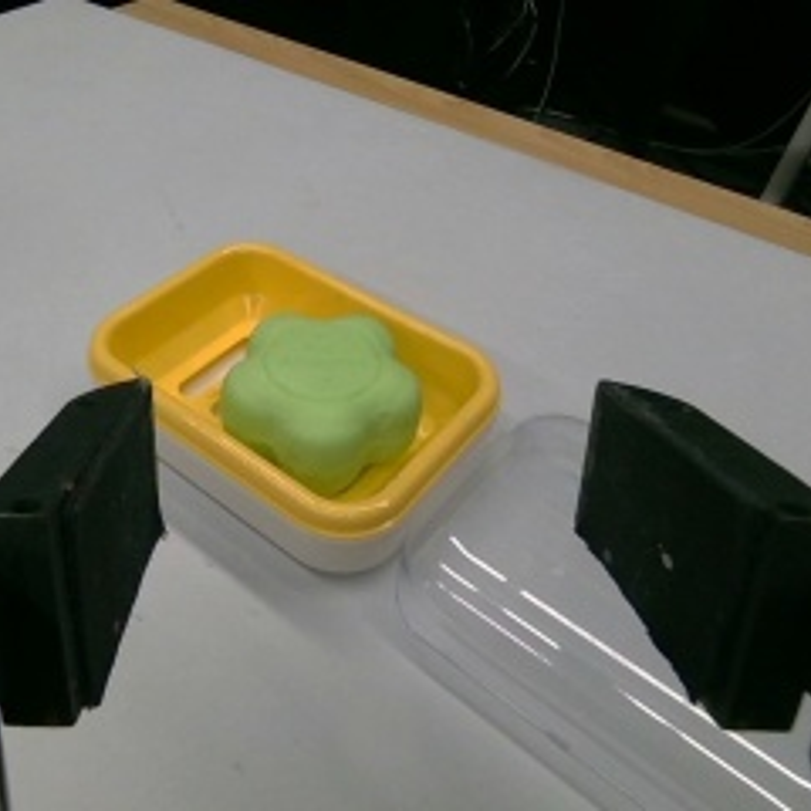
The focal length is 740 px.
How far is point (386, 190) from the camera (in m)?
0.39
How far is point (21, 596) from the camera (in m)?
0.07
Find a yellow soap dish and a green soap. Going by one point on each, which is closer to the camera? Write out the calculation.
Yellow soap dish: at (174, 336), depth ≈ 28.5 cm
Green soap: at (319, 407), depth ≈ 22.3 cm
Depths: 22.3 < 28.5
Answer: green soap
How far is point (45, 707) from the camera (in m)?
0.07
